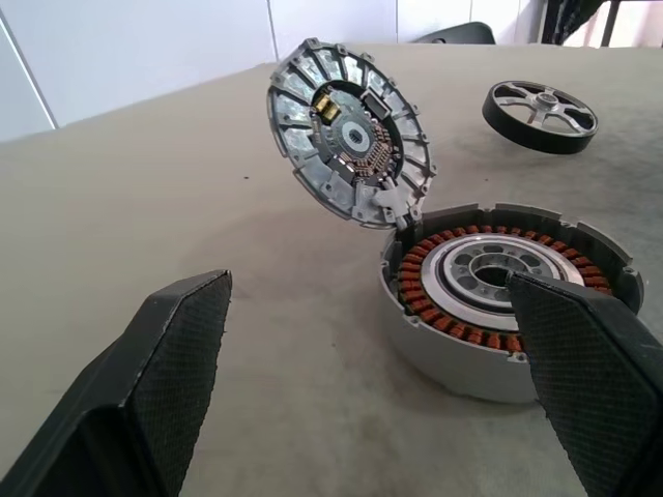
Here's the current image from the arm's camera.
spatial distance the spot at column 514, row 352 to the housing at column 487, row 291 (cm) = 2.7
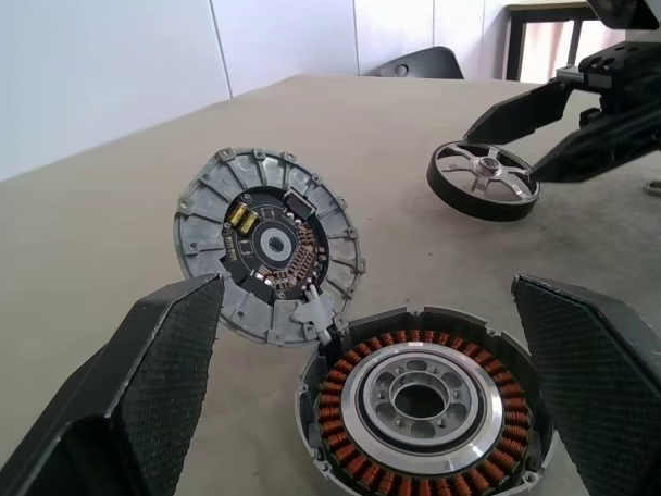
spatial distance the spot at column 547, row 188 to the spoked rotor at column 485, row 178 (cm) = 7.1
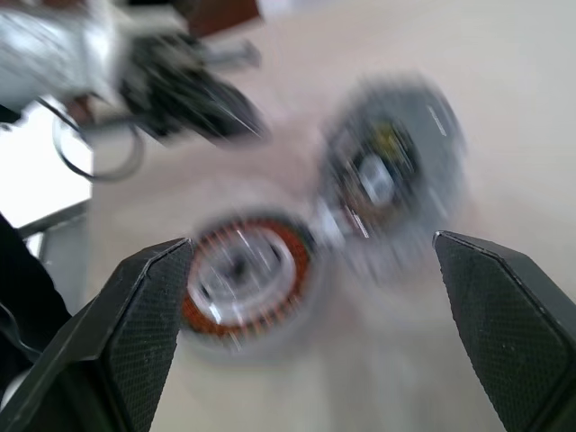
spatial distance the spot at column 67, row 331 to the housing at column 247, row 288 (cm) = 12.4
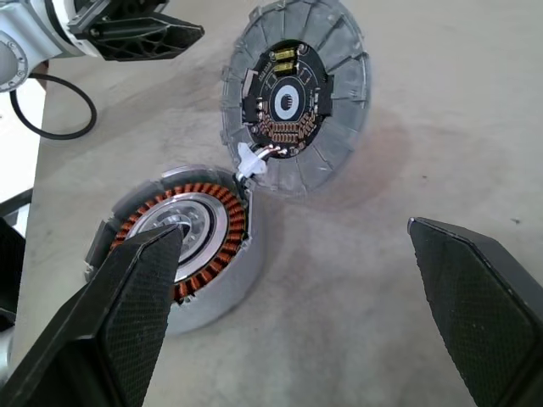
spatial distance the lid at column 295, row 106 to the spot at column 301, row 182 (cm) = 3.6
